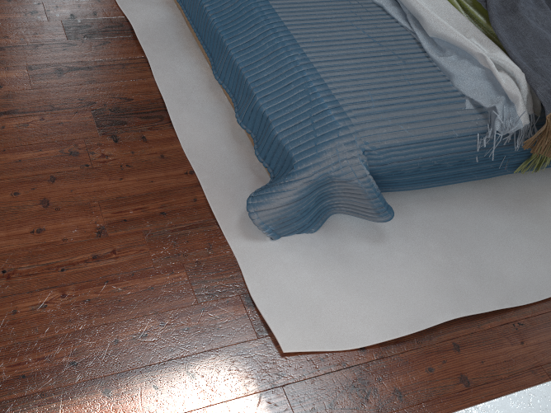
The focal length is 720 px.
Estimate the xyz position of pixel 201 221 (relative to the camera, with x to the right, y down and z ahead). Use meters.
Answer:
(-0.22, 0.04, 2.14)

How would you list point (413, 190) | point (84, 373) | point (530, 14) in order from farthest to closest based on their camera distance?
point (530, 14) > point (413, 190) > point (84, 373)

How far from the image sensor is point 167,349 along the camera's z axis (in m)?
1.84

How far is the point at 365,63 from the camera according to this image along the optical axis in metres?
2.35

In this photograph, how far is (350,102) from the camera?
219 centimetres

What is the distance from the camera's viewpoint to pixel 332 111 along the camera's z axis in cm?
215

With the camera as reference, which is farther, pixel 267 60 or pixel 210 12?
pixel 210 12

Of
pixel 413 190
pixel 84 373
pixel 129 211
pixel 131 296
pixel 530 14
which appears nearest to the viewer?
pixel 84 373

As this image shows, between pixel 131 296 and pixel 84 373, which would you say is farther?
pixel 131 296

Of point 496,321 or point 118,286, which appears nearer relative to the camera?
point 118,286

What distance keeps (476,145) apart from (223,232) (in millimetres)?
842

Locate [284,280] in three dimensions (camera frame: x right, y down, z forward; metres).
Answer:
(0.02, 0.20, 2.05)

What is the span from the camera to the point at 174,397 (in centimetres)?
176

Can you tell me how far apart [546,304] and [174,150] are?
1203 mm

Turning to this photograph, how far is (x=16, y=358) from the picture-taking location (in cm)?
173

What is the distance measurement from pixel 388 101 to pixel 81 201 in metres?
0.98

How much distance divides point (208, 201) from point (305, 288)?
15.4 inches

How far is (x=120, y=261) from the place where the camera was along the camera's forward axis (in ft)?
6.49

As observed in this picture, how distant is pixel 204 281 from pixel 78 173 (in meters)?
0.52

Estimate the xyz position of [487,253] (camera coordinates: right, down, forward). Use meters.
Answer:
(0.64, 0.14, 2.29)

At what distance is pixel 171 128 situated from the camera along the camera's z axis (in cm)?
238

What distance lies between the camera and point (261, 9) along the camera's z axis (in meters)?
2.46

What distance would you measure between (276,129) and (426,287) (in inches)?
24.3
